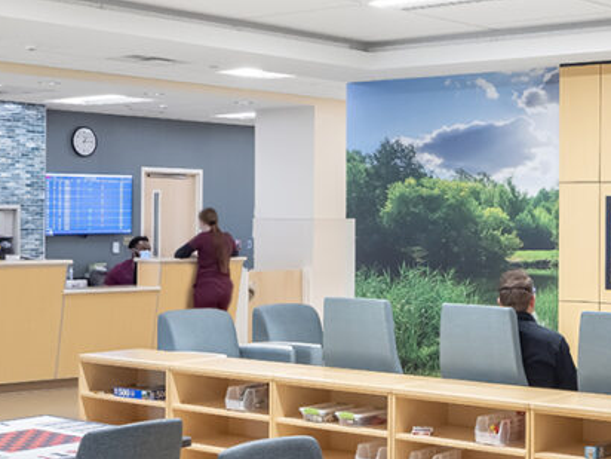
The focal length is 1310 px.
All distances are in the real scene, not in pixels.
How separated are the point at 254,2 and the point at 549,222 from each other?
9.87 feet

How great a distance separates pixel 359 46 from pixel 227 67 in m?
0.98

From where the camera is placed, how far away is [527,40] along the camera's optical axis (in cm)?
896

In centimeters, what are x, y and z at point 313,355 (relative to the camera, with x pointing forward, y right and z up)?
(822, 6, -79)

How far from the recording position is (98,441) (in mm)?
4250

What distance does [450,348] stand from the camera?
6.31 metres

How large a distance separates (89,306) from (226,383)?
4.88 meters

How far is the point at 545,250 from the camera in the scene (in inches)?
379

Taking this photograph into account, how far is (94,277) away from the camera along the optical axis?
12572 millimetres

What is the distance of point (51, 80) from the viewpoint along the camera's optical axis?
1133 centimetres

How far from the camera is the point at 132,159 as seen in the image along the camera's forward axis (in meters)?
15.4

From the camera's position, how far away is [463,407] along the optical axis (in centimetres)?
609

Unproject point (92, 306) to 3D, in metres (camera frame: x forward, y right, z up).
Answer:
(11.79, -1.88, -0.69)

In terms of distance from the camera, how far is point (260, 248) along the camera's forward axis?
12318mm

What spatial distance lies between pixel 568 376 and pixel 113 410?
268 cm

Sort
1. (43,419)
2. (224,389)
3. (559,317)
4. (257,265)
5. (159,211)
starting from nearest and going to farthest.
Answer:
(43,419) → (224,389) → (559,317) → (257,265) → (159,211)

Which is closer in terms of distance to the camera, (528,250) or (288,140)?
(528,250)

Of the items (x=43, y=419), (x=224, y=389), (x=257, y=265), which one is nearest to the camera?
(x=43, y=419)

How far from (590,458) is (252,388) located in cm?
204

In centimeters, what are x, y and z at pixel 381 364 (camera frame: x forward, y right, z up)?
(677, 40, -70)

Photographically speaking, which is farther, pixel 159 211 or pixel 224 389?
pixel 159 211

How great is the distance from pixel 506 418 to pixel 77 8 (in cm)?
387

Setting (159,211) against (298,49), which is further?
(159,211)
